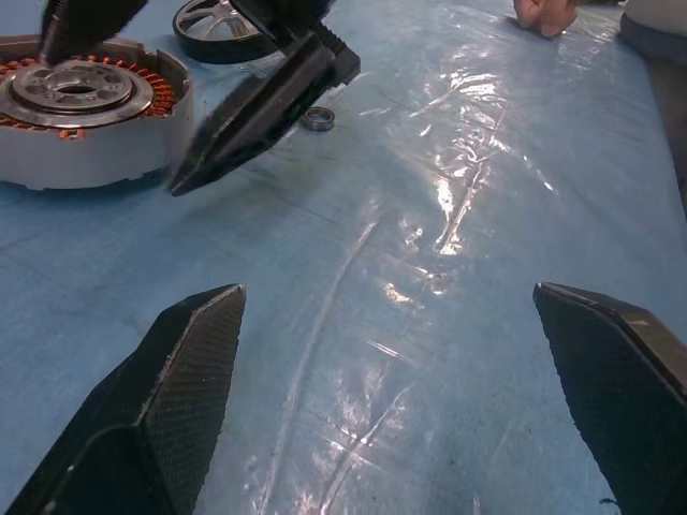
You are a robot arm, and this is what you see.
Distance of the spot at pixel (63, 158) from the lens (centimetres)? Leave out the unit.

16.8

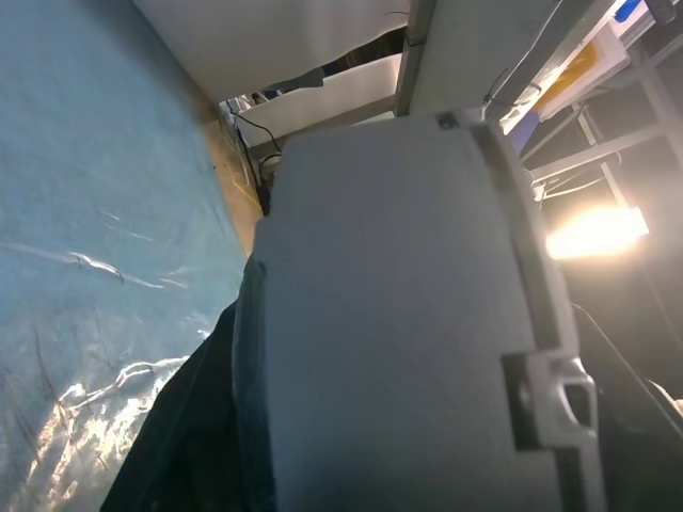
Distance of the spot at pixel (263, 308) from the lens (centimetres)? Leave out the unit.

6.3

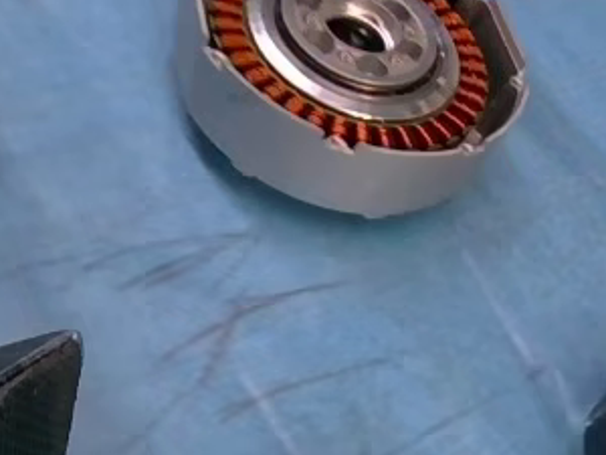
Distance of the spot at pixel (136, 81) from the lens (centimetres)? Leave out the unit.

21.6

